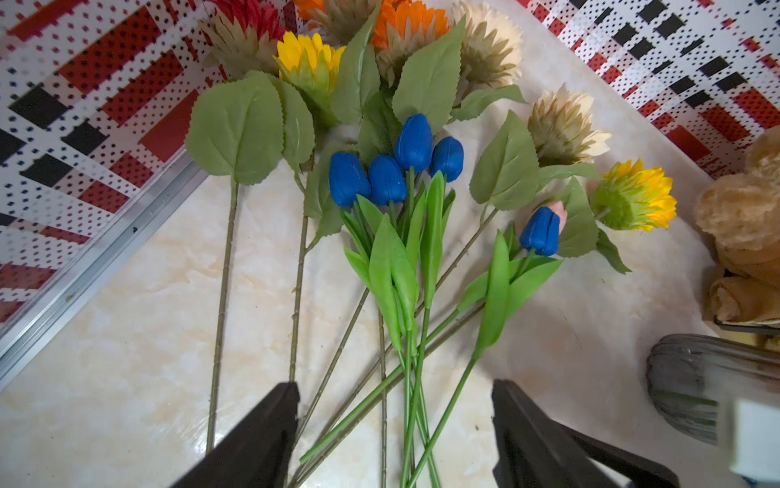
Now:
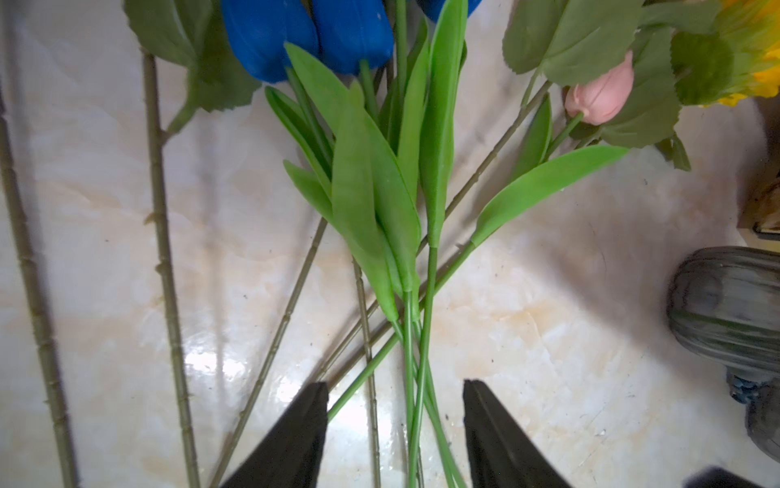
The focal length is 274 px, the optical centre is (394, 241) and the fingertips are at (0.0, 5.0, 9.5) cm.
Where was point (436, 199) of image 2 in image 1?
[429, 277]
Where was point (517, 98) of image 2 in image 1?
[478, 217]
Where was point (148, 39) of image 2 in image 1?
[307, 211]
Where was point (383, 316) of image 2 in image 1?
[394, 356]
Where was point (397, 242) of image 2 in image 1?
[403, 295]
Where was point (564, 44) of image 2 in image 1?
[501, 188]
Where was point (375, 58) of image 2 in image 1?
[397, 200]
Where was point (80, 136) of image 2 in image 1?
[255, 252]
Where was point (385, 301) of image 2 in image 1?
[394, 334]
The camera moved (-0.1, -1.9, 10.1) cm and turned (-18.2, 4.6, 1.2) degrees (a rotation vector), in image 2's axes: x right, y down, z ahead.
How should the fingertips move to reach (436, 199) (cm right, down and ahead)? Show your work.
Match in image 1: (429, 277)
Lens distortion: small, but non-square pixels can throw off triangulation
Depth ≈ 13.9 cm
Right of the camera = (x - centre x) * depth / focal length = (436 - 394) * 13.9 / 274 = 2.1 cm
Down from the camera = (y - centre y) * depth / focal length = (199 - 241) * 13.9 / 274 = -2.1 cm
Offset = (right, down, depth) - fingertips = (2.1, -2.1, 13.9) - (0.0, 5.0, 9.5) = (2.1, -7.1, 4.4) cm
Between the fingers? no
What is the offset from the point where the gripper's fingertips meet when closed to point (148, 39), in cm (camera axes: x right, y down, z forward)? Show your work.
Match in image 1: (307, 211)
Lens distortion: small
Corrected for the turn = (307, 211) rotated by (18.2, -4.6, -1.2) degrees = (271, 116)
Parallax in x = 271 - 148 = 123 px
Pixels from centre = 271 - 394 = -123 px
Depth = (focal length * move right - pixels from centre * move ahead) / parallax = (274 * (-0.1) - (-123) * 10.1) / 123 = (-27.4 - (-1242.3)) / 123 = 1214.9 / 123 = 9.9 cm
Right of the camera ≈ -9.0 cm
Down from the camera ≈ -6.8 cm
Offset = (right, down, depth) - fingertips = (-9.0, -6.8, 9.9) - (0.0, 5.0, 9.5) = (-9.0, -11.8, 0.4) cm
Between the fingers? no
